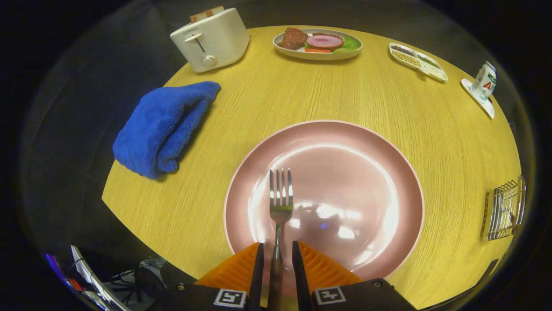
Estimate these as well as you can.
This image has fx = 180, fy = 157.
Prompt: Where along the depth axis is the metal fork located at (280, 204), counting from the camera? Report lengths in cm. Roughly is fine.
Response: 17 centimetres

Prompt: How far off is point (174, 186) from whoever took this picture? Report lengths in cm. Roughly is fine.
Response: 21 centimetres

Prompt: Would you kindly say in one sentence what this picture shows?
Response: It shows a wide-angle view of a gripper at a fork and a pink plate on a wooden table set with various kitchen items.

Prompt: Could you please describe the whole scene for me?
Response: A gripper with orange fingers is positioned over a light wooden table, with a fork and a shiny pink plate in front of it. Around the plate are a blue towel, a cream toaster, an oval dish of food, and a few smaller items. The area beyond the table is dark.

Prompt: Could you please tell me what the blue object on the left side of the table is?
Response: It is a folded towel.

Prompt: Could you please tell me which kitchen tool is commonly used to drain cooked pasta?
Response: A colander

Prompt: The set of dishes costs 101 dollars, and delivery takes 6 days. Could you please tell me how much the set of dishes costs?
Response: 101 dollars

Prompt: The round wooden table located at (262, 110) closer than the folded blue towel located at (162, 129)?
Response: No

